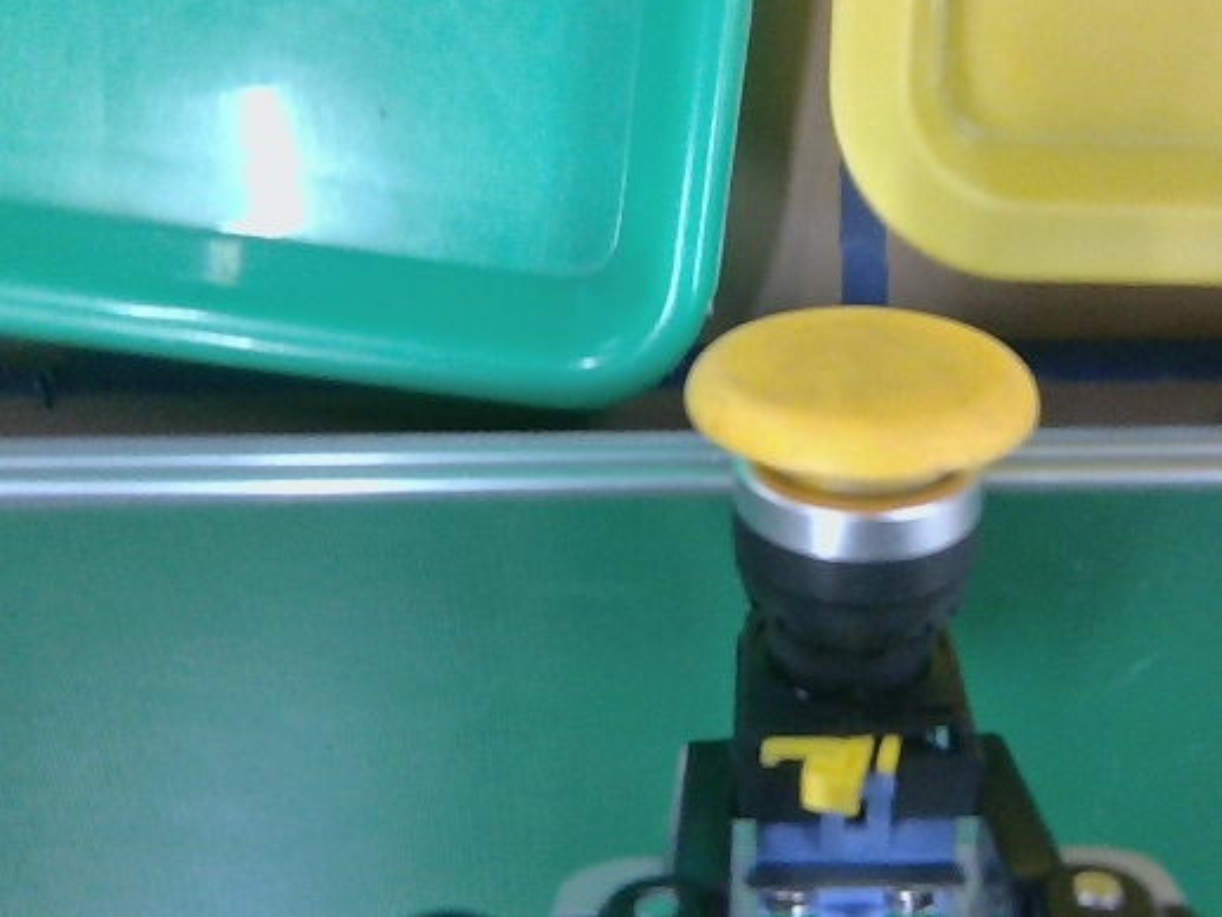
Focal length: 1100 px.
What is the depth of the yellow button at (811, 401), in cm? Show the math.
True span ≈ 4.1 cm
Endpoints: (686, 401), (1036, 401)
Span in pixels = 1036 − 686 = 350 px
Depth = focal length × true span ÷ span in pixels = 1100 × 4.1 ÷ 350 = 12.9 cm
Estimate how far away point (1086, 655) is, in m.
0.186
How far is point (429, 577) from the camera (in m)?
0.180
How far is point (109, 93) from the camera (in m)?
0.221
